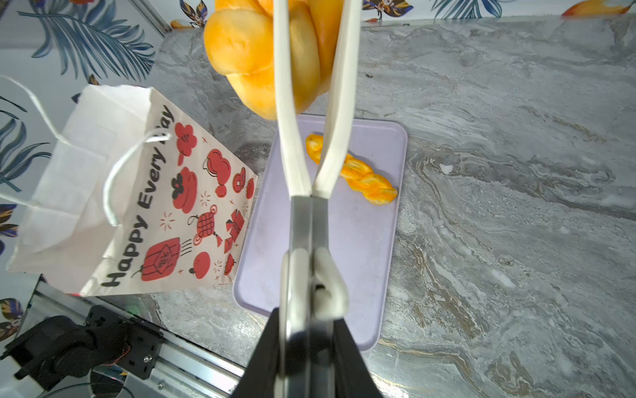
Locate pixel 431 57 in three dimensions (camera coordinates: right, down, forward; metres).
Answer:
(0.258, -0.267, 0.466)

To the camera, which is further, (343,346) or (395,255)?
(395,255)

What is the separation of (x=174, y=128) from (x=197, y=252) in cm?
16.6

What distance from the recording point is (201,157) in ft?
1.047

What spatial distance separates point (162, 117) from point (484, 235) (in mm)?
486

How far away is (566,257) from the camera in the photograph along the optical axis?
0.328 meters

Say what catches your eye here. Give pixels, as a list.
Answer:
- knotted bun (248, 52)

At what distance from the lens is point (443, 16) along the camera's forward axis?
19.14 inches

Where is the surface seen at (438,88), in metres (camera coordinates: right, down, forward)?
(0.261, -0.198, 0.444)

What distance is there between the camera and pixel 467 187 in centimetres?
38.4

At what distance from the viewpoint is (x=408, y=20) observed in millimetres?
508

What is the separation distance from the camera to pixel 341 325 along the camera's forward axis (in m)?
0.077

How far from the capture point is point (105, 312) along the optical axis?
484 mm

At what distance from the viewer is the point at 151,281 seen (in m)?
0.259

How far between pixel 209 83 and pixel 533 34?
2.360 ft

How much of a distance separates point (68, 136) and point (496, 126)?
0.644 m

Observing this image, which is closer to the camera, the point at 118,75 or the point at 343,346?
the point at 343,346

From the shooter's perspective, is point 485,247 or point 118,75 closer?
point 485,247
